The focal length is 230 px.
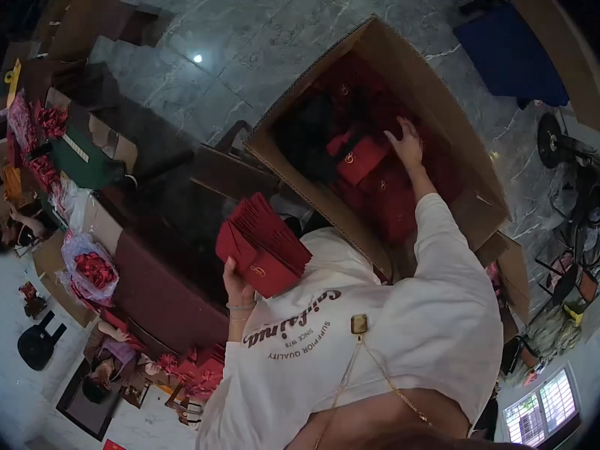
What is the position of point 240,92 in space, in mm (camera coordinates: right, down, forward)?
(-308, -715, 1062)

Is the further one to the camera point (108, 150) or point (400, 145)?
point (108, 150)

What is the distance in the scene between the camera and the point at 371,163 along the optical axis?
2.076ft

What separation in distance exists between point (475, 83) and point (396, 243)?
3.927 feet

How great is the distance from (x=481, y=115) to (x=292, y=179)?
4.474 feet

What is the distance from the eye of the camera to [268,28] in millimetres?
879

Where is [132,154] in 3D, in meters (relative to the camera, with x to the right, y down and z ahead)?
(-0.703, -0.304, 0.746)

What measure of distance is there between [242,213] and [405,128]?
0.46 meters

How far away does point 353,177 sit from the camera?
64.5 centimetres

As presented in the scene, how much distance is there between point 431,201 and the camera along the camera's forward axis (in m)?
0.45

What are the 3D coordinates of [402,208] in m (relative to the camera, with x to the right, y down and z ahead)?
(0.339, -0.055, 0.707)

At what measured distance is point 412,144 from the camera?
0.50m

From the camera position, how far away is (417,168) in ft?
1.65

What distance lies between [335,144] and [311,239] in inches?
10.91

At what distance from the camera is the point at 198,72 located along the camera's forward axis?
100.2 cm

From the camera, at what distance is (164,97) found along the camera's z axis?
1053 millimetres

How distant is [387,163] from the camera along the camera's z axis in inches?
26.22

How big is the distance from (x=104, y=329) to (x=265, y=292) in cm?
138.5

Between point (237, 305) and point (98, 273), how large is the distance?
2.303ft
